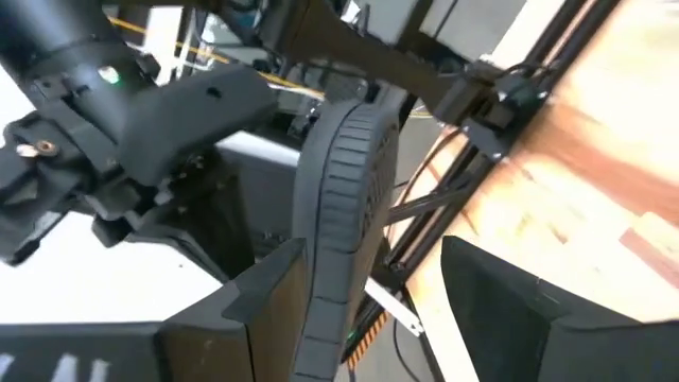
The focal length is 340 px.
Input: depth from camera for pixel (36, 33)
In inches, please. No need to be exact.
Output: about 6 inches
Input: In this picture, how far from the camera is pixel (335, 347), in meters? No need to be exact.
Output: about 0.14 meters
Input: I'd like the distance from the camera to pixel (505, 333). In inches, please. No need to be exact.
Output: about 3 inches
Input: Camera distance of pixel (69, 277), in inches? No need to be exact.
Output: about 105 inches
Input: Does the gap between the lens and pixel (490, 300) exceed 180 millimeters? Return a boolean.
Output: false
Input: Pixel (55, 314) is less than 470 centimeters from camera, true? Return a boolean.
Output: true
